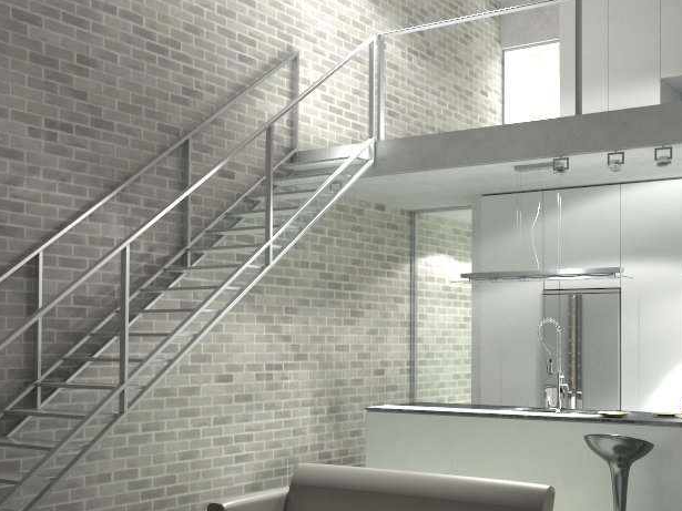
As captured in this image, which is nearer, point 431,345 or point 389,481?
point 389,481

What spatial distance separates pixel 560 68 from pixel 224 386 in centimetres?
593

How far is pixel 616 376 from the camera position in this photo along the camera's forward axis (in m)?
8.82

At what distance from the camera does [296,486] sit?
6.38 metres

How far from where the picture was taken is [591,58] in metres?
11.5

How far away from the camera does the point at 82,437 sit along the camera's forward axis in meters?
7.09

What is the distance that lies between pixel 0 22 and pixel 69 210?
1.33m

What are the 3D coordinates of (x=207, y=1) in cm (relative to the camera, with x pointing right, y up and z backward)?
(-111, 213, -845)

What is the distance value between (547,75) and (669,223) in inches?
179

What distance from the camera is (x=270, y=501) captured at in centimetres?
625

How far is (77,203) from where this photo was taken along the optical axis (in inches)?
283

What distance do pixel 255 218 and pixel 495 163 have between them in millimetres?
2186

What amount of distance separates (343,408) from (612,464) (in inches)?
150

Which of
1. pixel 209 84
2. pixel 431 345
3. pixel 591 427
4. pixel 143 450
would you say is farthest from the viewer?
pixel 431 345

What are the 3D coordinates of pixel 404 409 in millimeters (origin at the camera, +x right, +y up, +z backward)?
(514, -1253, -7924)

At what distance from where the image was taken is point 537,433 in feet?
23.8

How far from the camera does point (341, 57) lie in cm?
1003

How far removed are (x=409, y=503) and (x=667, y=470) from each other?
202cm

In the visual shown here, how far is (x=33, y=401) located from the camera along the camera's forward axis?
673cm

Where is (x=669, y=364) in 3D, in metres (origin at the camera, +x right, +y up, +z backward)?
(2.91, -0.96, -8.60)

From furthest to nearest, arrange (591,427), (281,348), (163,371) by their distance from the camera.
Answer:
1. (281,348)
2. (591,427)
3. (163,371)

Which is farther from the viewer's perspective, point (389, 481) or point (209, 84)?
point (209, 84)

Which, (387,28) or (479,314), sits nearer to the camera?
(479,314)
